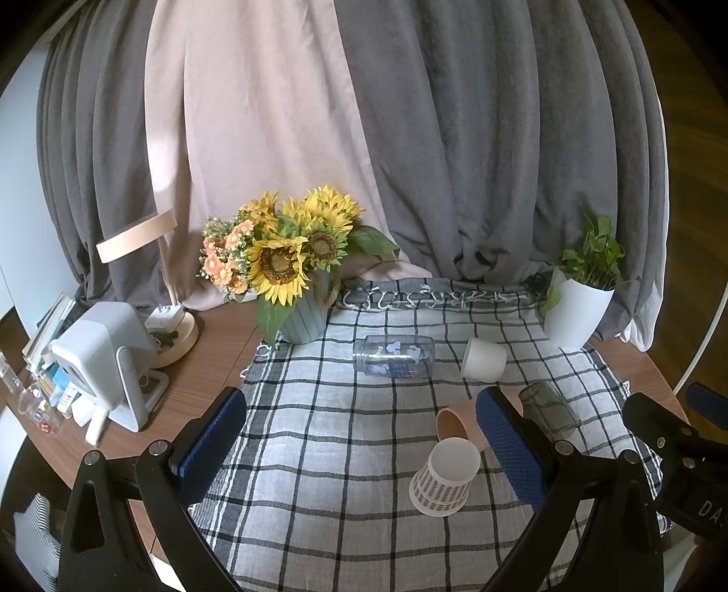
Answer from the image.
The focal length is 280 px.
- larger camera distance the lamp near (174, 332) or the smoky square cup near (549, 409): The lamp
- camera-nearest of the white cup near (485, 360) and the sunflower vase near (302, 313): The white cup
- the checked paper cup near (444, 478) z-depth: 211 mm
- closest to lens, the white plant pot near (575, 313) or the spot at (233, 419): The spot at (233, 419)
- farther object (the spot at (150, 474) | the spot at (213, 165)): The spot at (213, 165)
